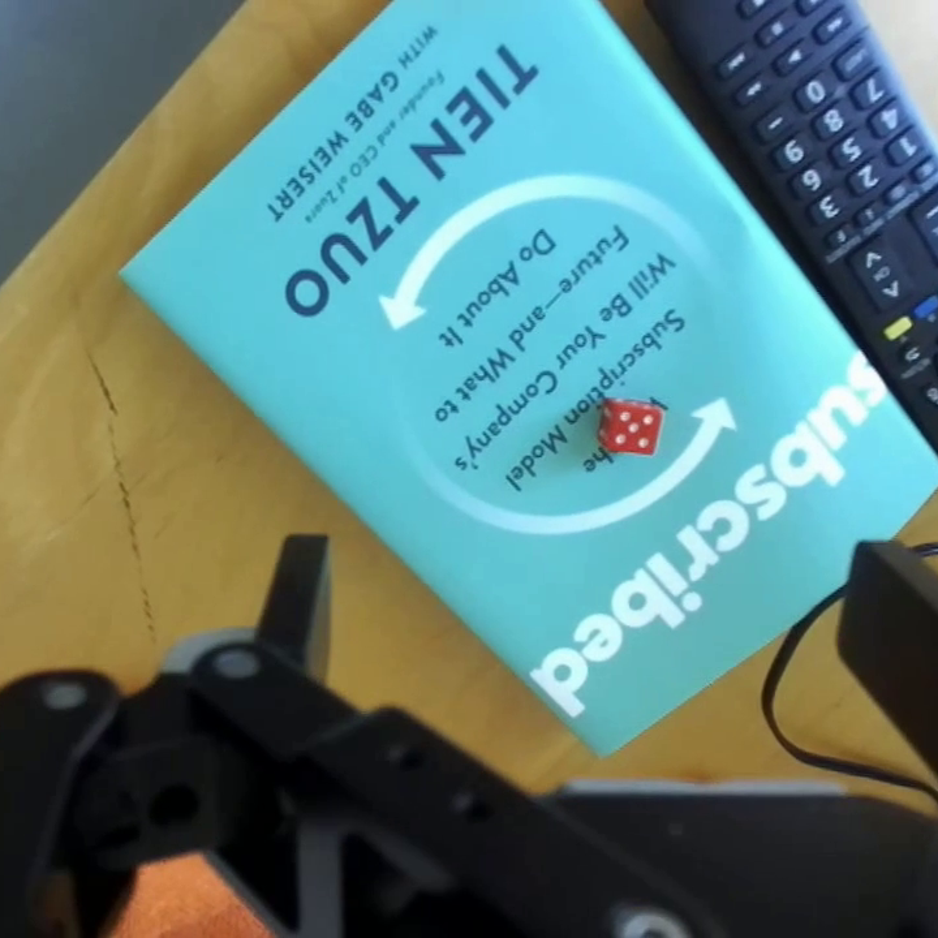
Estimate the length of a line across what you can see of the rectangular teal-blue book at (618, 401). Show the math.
Real span: about 23.4 cm
Edge pixels: (308, 87), (815, 601)
Span in the image = sqrt((815 - 308)^2 + (601 - 87)^2) = 722 px
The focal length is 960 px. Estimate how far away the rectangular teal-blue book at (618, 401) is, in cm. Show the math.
Distance = focal length * real span / span in the image = 960 * 23.4 / 722 = 31.1 cm
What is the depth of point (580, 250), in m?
0.297
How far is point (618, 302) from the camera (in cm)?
30.2
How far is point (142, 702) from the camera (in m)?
0.115
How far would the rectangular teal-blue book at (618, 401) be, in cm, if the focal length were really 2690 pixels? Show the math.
Distance = focal length * real span / span in the image = 2690 * 23.4 / 722 = 87.2 cm
